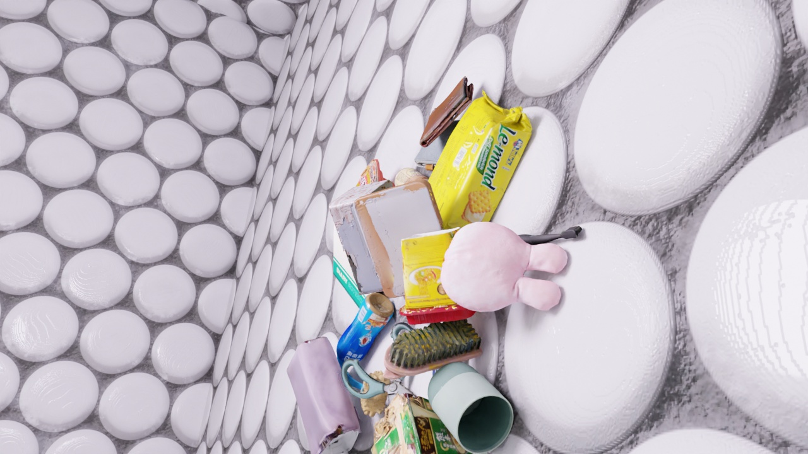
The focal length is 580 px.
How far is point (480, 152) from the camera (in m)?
0.920
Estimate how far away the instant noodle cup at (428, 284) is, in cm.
85.3
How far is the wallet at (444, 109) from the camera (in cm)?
104.8
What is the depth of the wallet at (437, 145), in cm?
110.6
